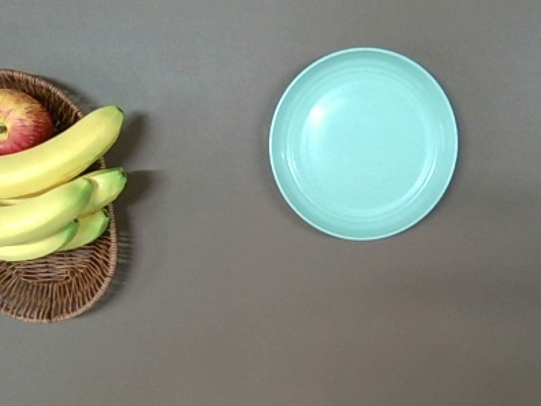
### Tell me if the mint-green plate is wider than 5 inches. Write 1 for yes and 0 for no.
1

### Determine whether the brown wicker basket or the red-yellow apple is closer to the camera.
The red-yellow apple.

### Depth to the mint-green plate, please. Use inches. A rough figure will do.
Approximately 23 inches.

